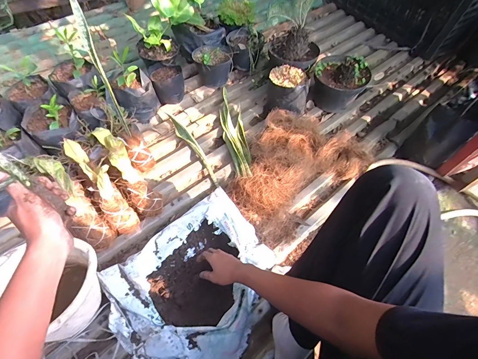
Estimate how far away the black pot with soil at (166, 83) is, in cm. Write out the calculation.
Edges: (161, 63), (161, 104)
Actual span: about 17.1 cm
Span in pixels = 104 - 63 = 41 px
Focal length: about 260 px
Depth = focal length * actual span / span in pixels = 260 * 17.1 / 41 = 108.4 cm
